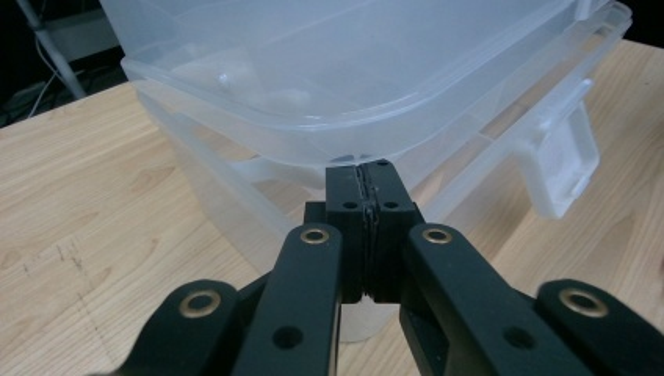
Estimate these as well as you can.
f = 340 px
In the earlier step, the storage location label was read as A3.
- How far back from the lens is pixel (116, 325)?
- approximately 0.199 meters
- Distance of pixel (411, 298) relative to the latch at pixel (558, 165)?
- approximately 0.165 meters
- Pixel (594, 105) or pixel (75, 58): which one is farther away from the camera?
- pixel (75, 58)
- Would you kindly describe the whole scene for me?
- A black robotic gripper with its jaws together reaches in from the bottom of the view. In front of it, a translucent plastic container sits on a light wooden surface. The background at the top left is dark, with a pole and some cables visible.
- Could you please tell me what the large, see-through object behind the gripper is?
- It is a clear plastic storage box.
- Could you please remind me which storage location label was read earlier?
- Location A3.
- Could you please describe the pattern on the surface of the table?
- The table has a light wood-grain pattern with some faint dark marks on the left.
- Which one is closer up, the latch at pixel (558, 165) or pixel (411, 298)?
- pixel (411, 298)
